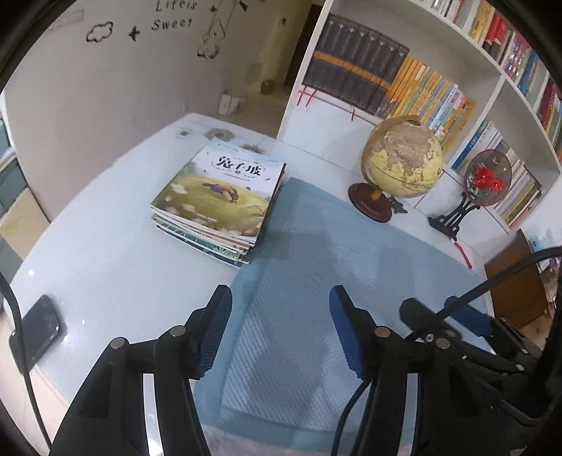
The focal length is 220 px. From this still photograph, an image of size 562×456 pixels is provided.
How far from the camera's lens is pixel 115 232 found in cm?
29.1

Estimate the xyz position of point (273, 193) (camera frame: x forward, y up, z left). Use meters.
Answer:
(0.352, 0.067, 0.009)

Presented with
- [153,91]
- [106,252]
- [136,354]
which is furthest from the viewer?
[153,91]

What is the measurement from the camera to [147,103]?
1.11 metres

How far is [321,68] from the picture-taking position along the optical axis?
0.42 meters

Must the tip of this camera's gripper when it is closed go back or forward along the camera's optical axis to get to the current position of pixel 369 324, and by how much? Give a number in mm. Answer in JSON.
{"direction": "back", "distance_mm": 50}

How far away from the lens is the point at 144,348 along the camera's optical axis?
0.216ft

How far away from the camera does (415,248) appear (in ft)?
1.54

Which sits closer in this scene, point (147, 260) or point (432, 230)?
point (147, 260)

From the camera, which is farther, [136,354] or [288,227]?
[288,227]

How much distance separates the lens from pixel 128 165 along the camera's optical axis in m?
0.39

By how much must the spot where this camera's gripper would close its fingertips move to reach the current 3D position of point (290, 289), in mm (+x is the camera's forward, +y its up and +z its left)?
(185, -48, -18)

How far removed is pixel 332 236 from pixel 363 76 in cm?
41.6

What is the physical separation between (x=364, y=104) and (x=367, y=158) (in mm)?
191

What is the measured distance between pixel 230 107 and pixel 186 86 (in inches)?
29.84

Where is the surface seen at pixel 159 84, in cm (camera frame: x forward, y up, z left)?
(109.8, 108.4, 85.9)

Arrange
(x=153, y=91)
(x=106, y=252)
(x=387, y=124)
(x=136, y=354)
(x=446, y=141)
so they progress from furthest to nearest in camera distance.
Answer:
(x=153, y=91) > (x=446, y=141) > (x=387, y=124) > (x=106, y=252) > (x=136, y=354)

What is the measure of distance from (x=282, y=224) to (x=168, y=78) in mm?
1602

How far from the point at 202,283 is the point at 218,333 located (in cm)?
21.5

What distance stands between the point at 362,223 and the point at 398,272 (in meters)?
0.14

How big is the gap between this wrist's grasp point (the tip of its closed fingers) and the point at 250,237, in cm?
16.6

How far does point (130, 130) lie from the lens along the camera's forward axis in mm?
1109

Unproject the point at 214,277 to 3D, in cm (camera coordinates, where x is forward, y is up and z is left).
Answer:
(30.1, -6.3, 9.4)

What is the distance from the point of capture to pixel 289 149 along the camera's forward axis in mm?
585

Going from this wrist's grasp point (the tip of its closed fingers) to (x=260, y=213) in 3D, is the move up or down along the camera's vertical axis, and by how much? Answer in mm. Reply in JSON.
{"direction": "up", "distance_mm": 65}

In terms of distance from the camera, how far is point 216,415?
0.18 m
